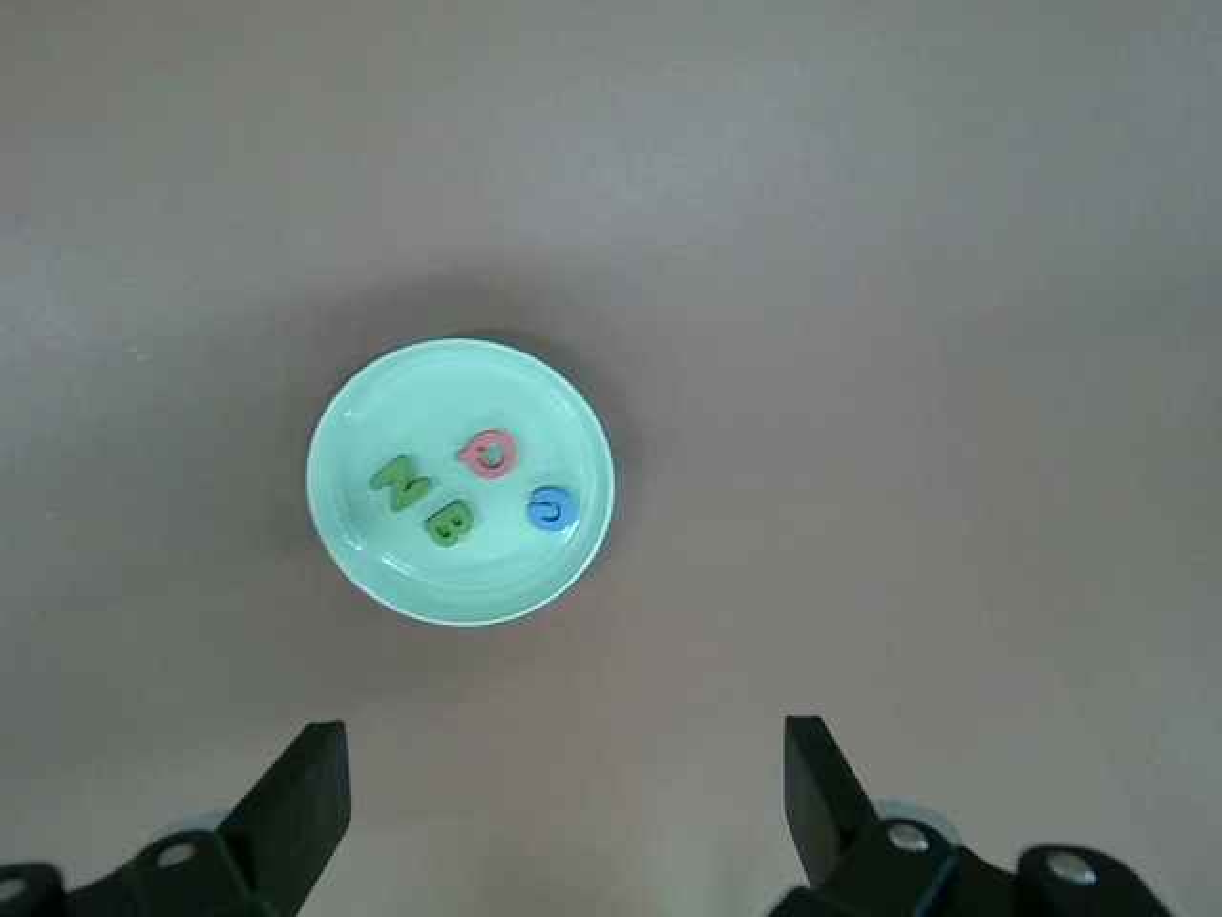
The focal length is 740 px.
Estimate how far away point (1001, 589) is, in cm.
56.7
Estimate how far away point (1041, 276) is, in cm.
49.7
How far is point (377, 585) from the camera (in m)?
0.501
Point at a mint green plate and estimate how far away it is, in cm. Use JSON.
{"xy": [485, 562], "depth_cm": 52.4}
